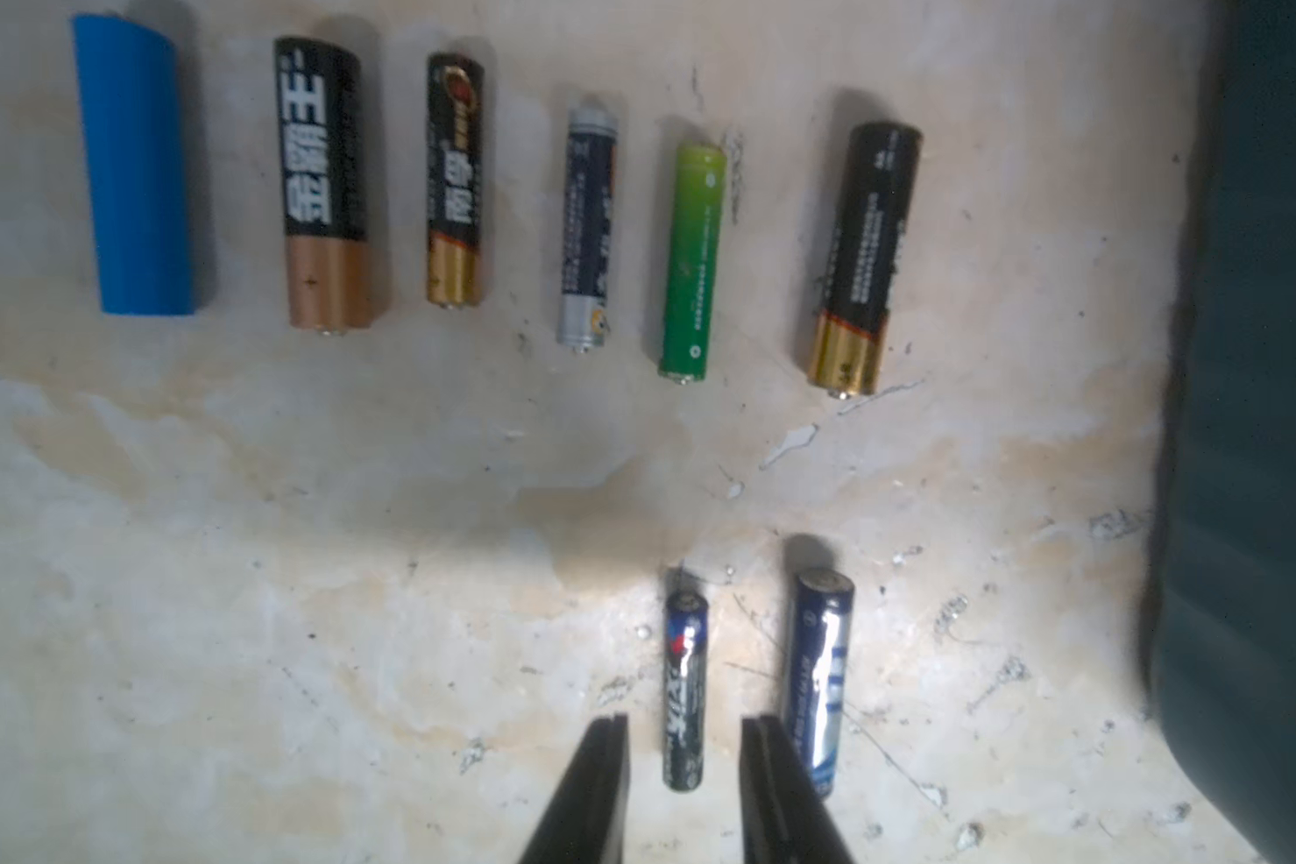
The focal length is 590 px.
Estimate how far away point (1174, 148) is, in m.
0.124
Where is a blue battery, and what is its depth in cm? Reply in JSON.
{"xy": [127, 60], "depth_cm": 10.4}
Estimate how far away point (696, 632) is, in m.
0.129
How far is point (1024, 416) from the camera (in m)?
0.133
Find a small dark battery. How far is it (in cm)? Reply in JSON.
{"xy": [688, 608], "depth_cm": 12.9}
